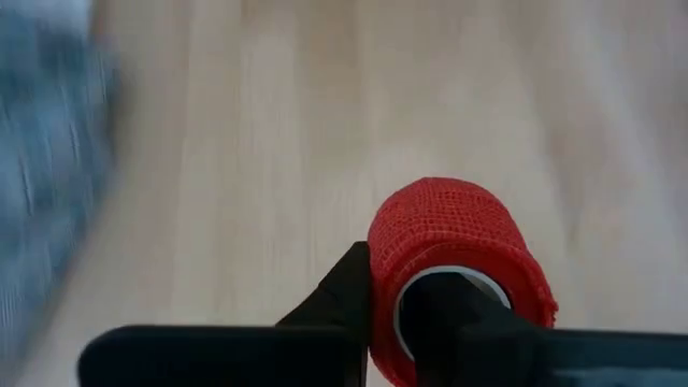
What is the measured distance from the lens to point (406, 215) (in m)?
0.092

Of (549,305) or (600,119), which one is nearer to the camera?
(549,305)

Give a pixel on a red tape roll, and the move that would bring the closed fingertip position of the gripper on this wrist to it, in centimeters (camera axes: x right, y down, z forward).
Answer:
(457, 253), offset (1.5, -0.6, -2.9)

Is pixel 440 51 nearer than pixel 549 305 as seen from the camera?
No

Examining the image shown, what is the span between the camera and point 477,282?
0.269 ft

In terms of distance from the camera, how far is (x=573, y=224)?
0.583ft

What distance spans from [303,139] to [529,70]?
14.5cm

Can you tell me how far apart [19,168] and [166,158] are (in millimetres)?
82

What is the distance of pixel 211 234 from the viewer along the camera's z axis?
0.745ft

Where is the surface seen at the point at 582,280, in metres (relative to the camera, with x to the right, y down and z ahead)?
(0.116, 0.041, 0.170)

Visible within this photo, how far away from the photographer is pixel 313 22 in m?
0.259

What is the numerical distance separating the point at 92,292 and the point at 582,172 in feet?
1.031

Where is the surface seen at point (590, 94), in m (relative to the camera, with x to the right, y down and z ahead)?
(0.137, -0.058, 0.193)

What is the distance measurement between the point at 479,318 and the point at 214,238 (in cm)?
19.8

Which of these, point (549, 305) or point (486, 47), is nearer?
point (549, 305)

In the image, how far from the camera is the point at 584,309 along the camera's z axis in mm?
166

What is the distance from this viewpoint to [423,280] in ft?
0.261

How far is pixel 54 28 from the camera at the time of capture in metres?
0.239
